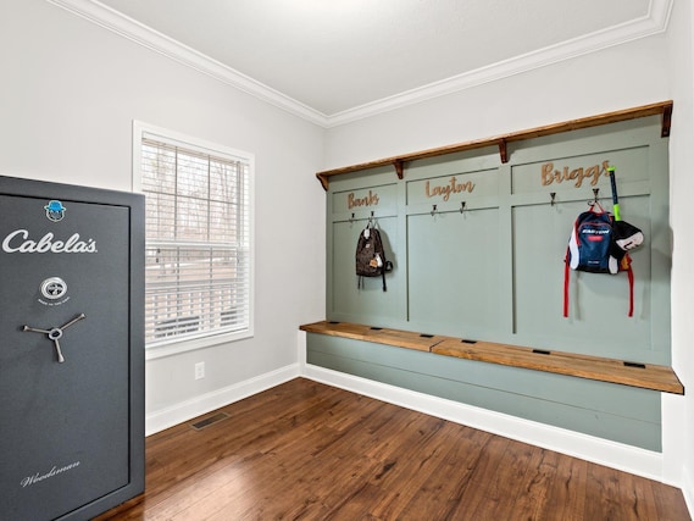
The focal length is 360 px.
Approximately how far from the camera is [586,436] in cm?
237

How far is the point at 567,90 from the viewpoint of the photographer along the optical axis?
9.15ft

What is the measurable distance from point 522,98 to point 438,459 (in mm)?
2785

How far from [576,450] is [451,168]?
2.29 m

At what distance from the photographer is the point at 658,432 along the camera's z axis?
85.4 inches

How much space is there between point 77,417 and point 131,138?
1.79 metres

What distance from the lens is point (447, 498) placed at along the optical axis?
1945mm

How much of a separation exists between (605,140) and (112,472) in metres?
3.65

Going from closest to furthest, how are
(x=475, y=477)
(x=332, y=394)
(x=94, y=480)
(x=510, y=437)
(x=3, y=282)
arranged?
(x=3, y=282), (x=94, y=480), (x=475, y=477), (x=510, y=437), (x=332, y=394)

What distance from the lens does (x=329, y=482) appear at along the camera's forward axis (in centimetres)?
204

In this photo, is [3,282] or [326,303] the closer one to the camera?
[3,282]

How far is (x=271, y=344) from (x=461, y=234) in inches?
80.9

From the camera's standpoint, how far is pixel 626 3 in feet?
7.61

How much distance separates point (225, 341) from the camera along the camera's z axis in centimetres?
303

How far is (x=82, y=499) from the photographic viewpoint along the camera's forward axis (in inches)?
64.4

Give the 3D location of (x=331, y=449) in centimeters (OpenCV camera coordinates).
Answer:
(-11, 126, 239)

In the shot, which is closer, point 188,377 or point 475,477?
point 475,477

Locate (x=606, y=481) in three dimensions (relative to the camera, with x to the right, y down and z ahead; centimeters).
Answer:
(148, 127, 213)

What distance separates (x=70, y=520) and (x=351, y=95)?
3.67 meters

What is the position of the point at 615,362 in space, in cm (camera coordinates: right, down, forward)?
(181, 69, 252)

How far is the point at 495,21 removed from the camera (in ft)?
8.10

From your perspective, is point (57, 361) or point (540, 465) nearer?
point (57, 361)

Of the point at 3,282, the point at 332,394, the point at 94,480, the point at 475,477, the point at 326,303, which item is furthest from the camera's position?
the point at 326,303
